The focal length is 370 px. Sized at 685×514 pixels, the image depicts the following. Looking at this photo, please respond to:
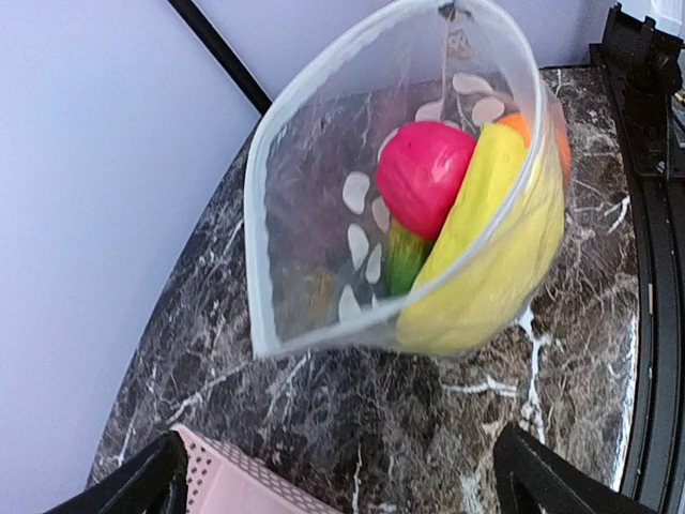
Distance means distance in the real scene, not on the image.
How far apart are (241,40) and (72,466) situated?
0.923 metres

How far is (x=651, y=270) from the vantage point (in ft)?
0.849

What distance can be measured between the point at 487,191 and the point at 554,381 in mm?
203

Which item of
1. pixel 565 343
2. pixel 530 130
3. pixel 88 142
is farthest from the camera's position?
pixel 88 142

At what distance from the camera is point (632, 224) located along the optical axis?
0.951ft

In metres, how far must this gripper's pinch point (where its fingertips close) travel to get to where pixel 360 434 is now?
0.264

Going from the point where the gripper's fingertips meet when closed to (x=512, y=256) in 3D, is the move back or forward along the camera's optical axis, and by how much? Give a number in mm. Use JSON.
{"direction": "forward", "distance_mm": 84}

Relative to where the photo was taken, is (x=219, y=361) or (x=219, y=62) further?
(x=219, y=62)

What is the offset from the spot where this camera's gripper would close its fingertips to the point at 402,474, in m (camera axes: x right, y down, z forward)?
(0.060, 0.141, 0.195)

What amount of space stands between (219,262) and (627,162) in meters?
0.599

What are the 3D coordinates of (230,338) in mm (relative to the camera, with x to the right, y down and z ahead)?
(-140, 109, 479)

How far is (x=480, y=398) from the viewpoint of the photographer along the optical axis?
0.960 ft

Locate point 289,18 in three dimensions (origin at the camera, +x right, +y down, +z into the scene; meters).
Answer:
(-0.087, -0.470, 0.613)

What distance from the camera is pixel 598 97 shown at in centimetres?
38.3

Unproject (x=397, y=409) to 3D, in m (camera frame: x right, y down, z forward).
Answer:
(0.061, 0.143, 0.325)

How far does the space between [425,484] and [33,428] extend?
2.017 feet

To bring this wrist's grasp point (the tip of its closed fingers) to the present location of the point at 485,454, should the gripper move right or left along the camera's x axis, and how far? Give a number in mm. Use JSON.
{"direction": "right", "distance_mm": 126}

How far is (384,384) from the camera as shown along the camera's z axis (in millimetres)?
345

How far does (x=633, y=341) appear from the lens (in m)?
0.242

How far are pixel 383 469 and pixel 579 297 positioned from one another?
0.242m

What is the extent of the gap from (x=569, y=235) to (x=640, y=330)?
0.123m

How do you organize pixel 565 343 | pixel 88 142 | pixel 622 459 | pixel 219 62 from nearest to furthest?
pixel 622 459
pixel 565 343
pixel 88 142
pixel 219 62

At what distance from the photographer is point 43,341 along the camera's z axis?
0.462 metres

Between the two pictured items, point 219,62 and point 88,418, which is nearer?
point 88,418

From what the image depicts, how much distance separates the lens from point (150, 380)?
51.9cm

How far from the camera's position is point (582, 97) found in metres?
0.398

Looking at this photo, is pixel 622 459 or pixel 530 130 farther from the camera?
pixel 622 459
